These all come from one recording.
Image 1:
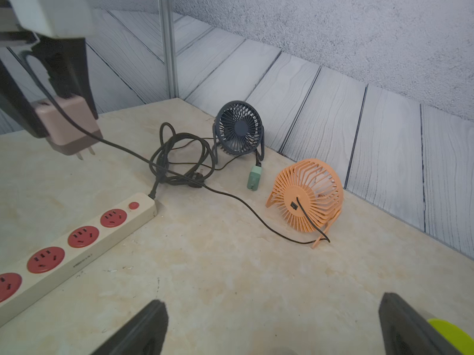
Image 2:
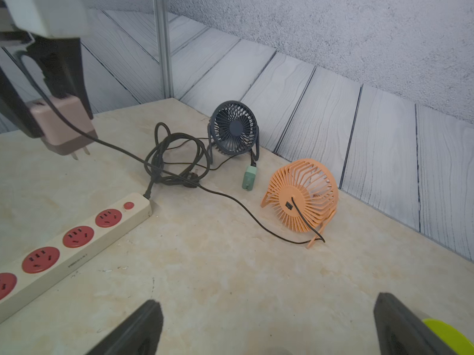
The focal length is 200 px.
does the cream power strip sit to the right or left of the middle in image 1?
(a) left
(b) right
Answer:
(a)
